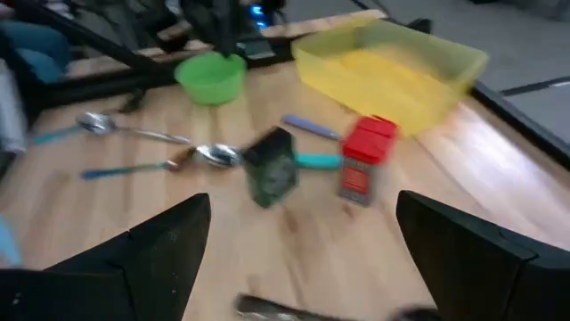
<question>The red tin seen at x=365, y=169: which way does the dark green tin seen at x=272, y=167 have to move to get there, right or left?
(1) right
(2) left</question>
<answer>1</answer>
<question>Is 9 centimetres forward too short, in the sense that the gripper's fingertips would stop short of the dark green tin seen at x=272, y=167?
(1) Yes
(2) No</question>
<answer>1</answer>
